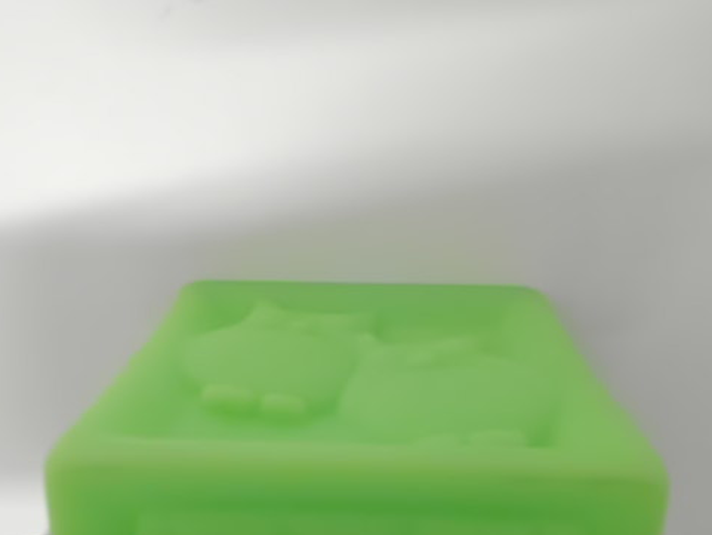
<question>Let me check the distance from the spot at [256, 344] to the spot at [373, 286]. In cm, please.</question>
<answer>2.5cm</answer>
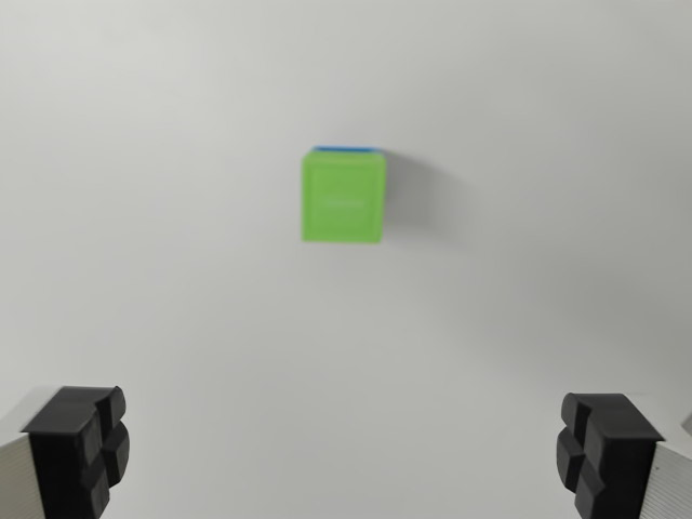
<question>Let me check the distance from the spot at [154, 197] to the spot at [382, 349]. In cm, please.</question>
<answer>23.8cm</answer>
